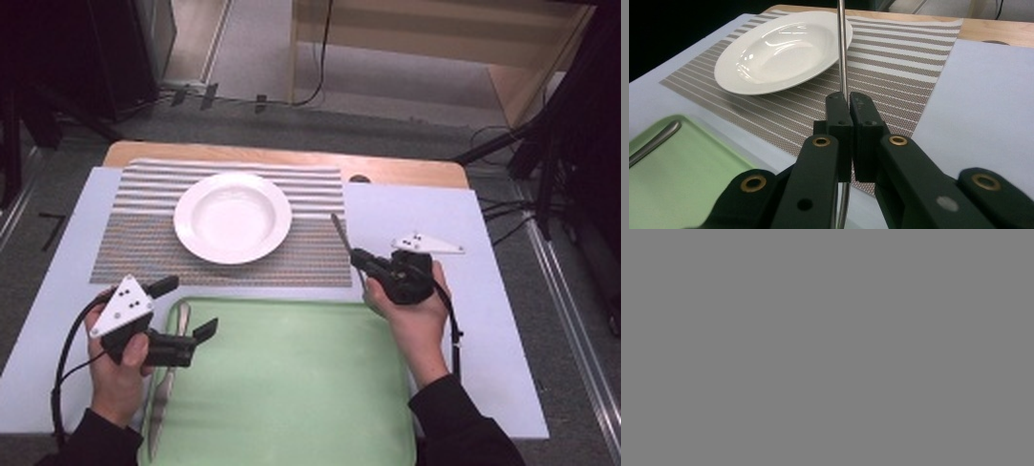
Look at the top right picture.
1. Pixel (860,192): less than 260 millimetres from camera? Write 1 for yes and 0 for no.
1
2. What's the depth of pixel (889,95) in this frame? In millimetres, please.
Looks like 246 millimetres.
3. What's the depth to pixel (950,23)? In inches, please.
That's 12.6 inches.
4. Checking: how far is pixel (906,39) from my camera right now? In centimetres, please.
Around 31.2 centimetres.
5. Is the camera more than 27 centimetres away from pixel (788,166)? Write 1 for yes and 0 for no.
0
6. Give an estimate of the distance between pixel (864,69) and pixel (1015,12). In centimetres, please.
Estimated: 183.3 centimetres.
